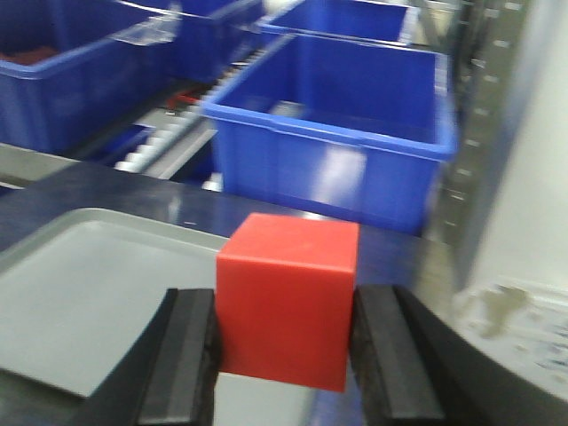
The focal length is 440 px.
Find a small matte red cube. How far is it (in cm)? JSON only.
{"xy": [288, 294], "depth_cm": 10.7}
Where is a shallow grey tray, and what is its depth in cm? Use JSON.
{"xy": [72, 294], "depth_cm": 45.4}
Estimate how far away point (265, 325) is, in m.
0.110
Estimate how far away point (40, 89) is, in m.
0.717
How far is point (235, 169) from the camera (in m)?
0.673
